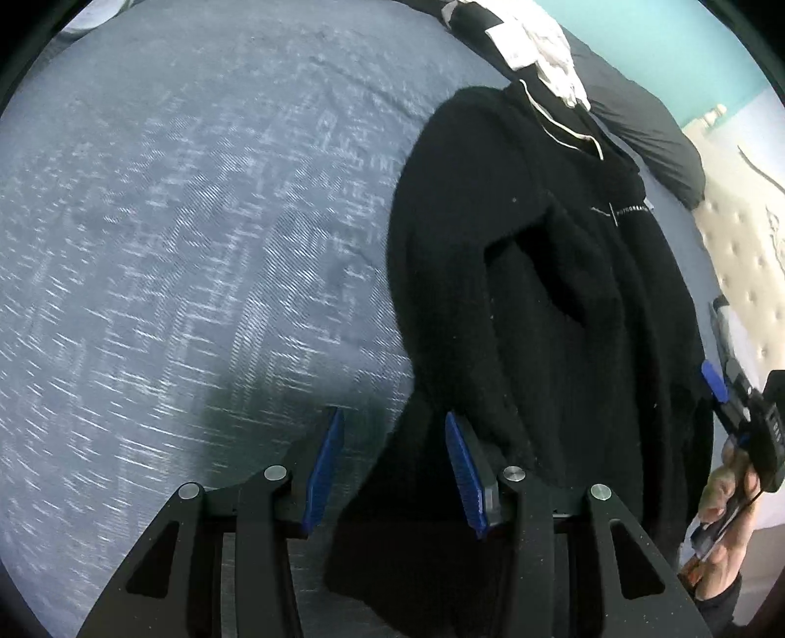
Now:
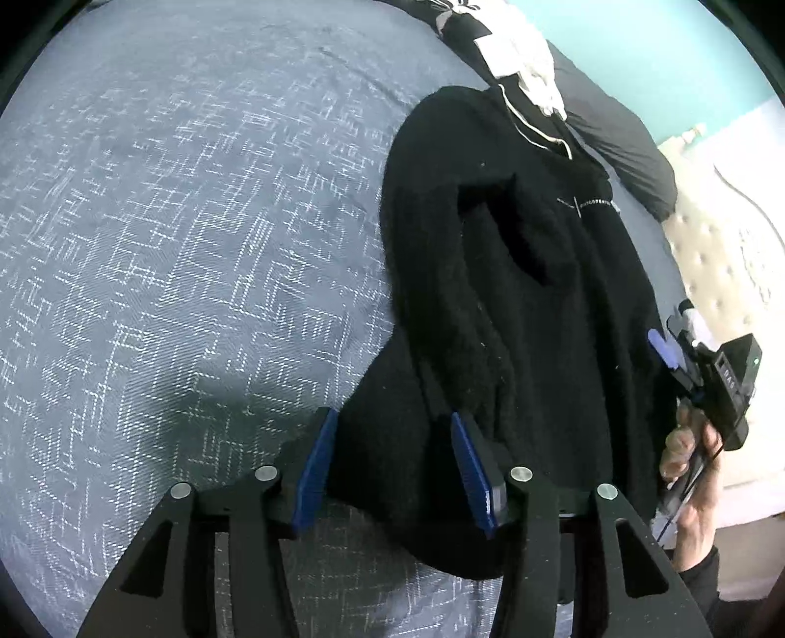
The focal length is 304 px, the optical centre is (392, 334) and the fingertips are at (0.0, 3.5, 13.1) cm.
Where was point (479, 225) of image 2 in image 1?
[505, 264]
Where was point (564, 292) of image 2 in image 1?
[605, 328]
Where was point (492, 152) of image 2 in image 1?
[522, 178]
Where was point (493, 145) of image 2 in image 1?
[520, 159]
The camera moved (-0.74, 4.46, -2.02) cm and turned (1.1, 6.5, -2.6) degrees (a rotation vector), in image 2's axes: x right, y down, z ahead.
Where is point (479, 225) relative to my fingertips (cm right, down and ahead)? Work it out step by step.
Match in image 1: (505, 264)
Lens distortion: too large to triangulate
Depth ≈ 18.8 cm
Right of the camera ≈ 5.8 cm
Down from the camera ≈ -7.3 cm
From the fingertips = (right, down, depth) - fingertips = (5.8, -7.3, 18.8) - (0.0, 3.5, 13.1) = (5.8, -10.8, 5.7) cm
Would the fingertips close on that exact spot? no
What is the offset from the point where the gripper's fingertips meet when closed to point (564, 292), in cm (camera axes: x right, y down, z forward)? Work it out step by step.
Match in image 1: (605, 328)
Lens distortion: too large to triangulate
Depth ≈ 21.4 cm
Right of the camera ≈ 13.8 cm
Down from the camera ≈ -3.4 cm
From the fingertips = (right, down, depth) - fingertips = (13.8, -3.4, 21.4) - (0.0, 3.5, 13.1) = (13.8, -6.9, 8.3) cm
Would the fingertips close on that exact spot? no
